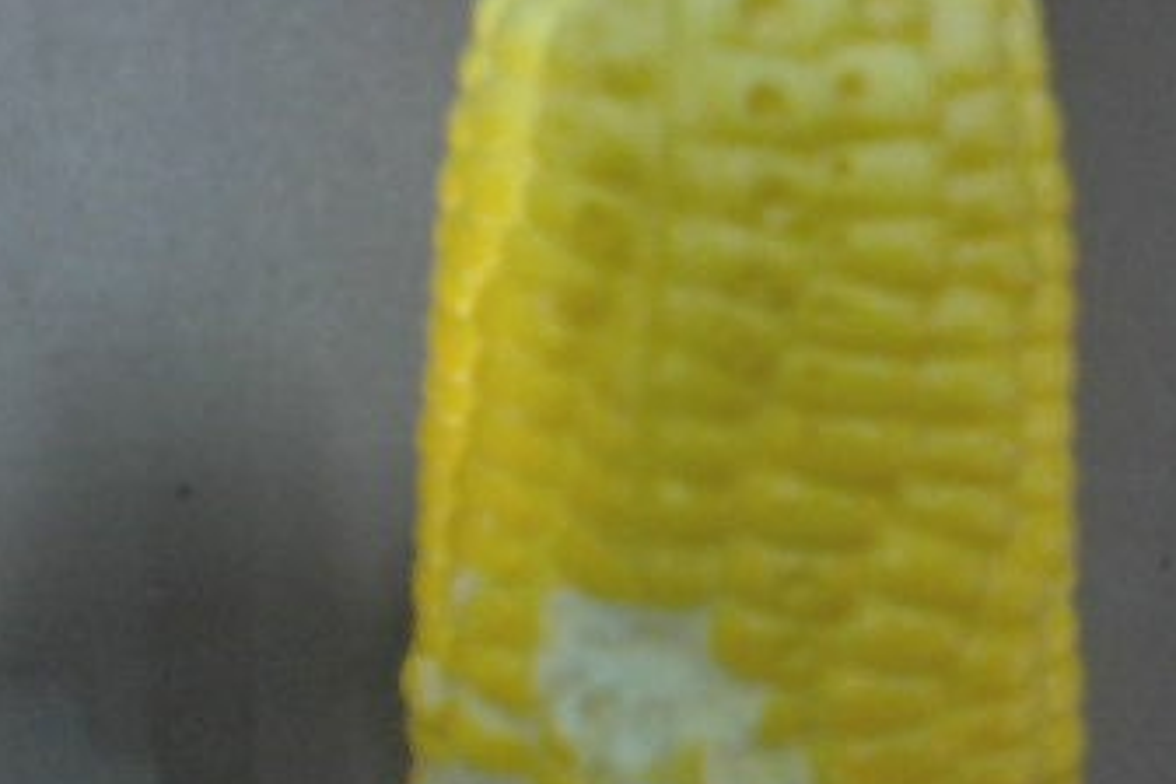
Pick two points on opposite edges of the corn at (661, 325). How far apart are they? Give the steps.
True span ≈ 4.3 cm
Edges: (430, 322), (1070, 332)
Apparent span = √((1070 − 430)² + (332 − 322)²) = 640 px
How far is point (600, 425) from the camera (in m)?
0.10
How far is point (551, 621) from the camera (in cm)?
9.8
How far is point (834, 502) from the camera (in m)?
0.10
